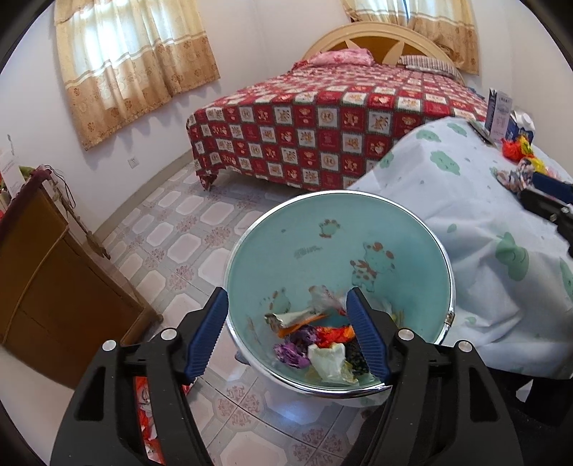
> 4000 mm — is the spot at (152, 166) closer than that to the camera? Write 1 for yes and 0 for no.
1
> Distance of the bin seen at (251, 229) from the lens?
Approximately 240 mm
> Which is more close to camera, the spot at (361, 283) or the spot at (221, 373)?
The spot at (361, 283)
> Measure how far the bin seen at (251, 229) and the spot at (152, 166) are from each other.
Approximately 1969 mm
